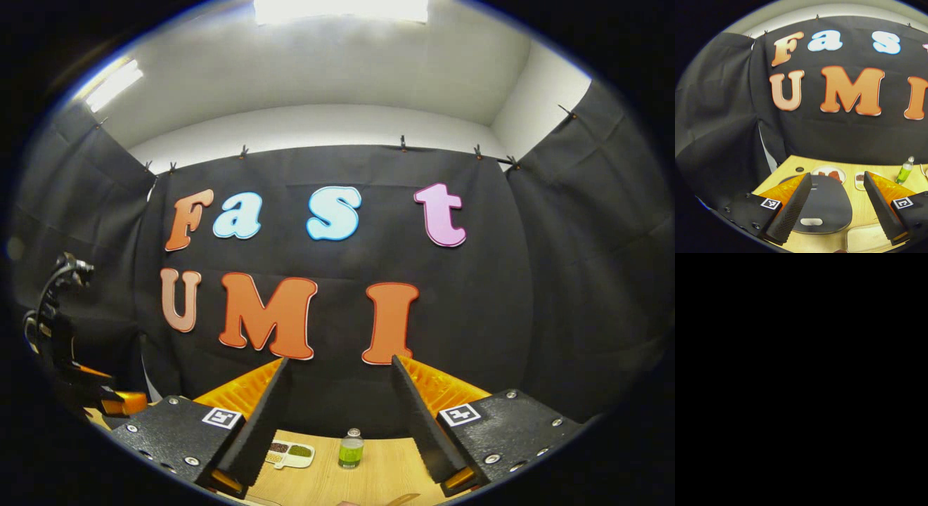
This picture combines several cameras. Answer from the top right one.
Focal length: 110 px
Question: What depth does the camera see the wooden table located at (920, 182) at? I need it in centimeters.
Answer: The camera is 27.4 cm from the wooden table located at (920, 182).

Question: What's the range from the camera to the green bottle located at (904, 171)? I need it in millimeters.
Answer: 317 mm.

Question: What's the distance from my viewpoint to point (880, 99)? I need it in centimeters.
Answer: Depth: 48.9 cm.

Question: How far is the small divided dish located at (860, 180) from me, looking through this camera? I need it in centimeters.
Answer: Depth: 48.9 cm.

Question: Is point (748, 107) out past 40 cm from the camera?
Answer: yep

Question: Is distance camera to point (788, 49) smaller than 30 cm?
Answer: nope

